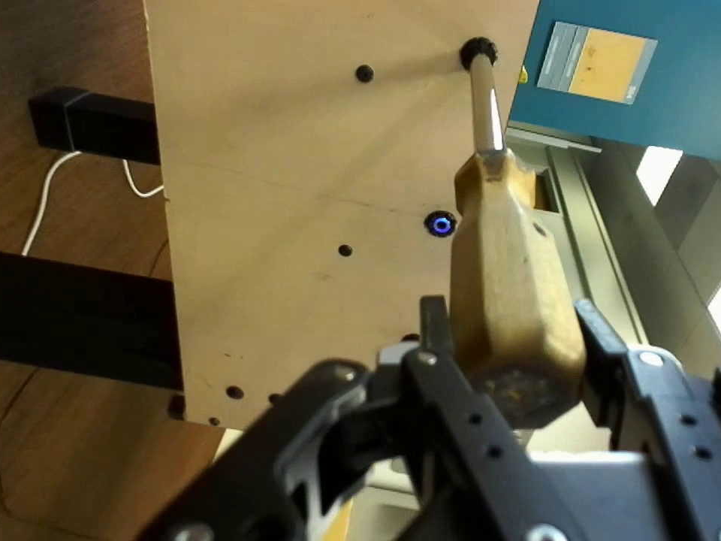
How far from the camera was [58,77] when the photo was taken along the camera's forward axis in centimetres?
128.1

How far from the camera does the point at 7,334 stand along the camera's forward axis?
0.720m

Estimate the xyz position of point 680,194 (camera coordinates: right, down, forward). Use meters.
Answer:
(2.229, -0.532, 3.683)

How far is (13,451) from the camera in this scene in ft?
4.549

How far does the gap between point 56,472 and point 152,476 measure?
79.7cm

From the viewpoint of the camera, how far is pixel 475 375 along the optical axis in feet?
0.430

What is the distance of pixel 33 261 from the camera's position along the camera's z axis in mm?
740

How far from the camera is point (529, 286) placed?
0.139 metres

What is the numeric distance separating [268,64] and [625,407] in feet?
1.325

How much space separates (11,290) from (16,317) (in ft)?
0.110

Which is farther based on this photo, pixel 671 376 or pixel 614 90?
pixel 614 90

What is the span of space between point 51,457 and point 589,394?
173.7cm

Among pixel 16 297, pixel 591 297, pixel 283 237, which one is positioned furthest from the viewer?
pixel 591 297

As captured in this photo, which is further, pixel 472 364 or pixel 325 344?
pixel 325 344

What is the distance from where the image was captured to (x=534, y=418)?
13.7cm

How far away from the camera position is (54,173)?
4.381ft

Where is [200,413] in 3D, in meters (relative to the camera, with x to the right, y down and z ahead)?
(-0.201, 0.181, 0.715)

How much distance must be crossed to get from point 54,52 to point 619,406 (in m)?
1.433

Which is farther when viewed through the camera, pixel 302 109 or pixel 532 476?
pixel 302 109

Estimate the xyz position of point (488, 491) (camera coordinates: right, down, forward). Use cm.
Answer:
(1.8, 3.1, 7.6)

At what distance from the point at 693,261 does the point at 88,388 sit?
3377 millimetres

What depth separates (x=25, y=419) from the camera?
1.411m

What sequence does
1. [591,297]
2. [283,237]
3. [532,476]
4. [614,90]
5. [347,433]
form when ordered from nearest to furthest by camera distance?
[532,476] → [347,433] → [283,237] → [614,90] → [591,297]
